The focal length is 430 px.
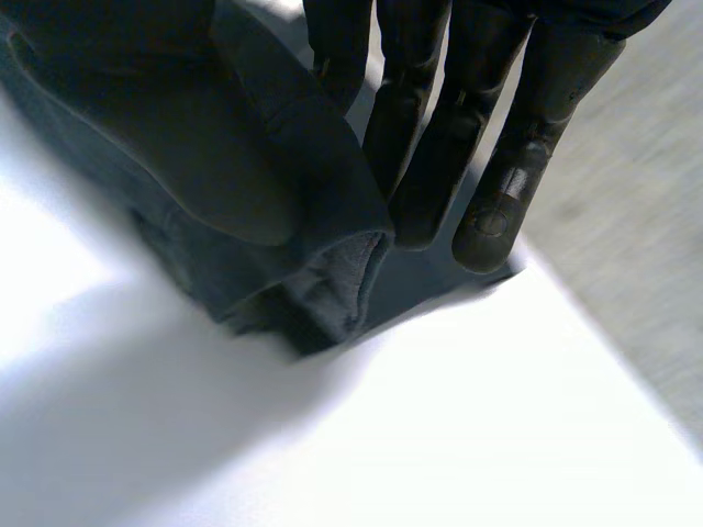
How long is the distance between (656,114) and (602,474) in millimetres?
406

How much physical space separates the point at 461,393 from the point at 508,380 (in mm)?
65

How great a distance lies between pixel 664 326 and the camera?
0.527 m

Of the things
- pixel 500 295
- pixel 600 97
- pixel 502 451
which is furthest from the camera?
pixel 600 97

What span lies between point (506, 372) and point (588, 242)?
0.324m

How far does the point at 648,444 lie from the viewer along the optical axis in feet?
1.444

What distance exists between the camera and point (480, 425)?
0.265m

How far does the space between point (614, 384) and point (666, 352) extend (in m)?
0.107

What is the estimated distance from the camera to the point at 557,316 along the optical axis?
1.621ft

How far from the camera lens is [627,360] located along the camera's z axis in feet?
1.825

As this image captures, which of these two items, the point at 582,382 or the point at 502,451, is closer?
the point at 502,451

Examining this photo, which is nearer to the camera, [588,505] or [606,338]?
[588,505]

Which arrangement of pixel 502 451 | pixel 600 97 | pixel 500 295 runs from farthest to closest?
pixel 600 97, pixel 500 295, pixel 502 451

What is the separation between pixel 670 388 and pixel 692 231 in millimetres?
197

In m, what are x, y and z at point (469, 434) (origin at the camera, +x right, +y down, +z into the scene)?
(0.072, 0.102, 0.253)

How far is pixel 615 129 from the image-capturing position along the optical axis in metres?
0.521

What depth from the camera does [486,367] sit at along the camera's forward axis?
0.307 meters

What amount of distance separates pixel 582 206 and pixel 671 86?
16.0 cm

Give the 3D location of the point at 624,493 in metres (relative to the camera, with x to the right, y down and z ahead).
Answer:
(0.220, 0.186, 0.341)

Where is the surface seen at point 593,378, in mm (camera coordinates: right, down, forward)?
(258, 124, 450)

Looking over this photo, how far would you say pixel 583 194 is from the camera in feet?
1.813

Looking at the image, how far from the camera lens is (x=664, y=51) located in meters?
0.484
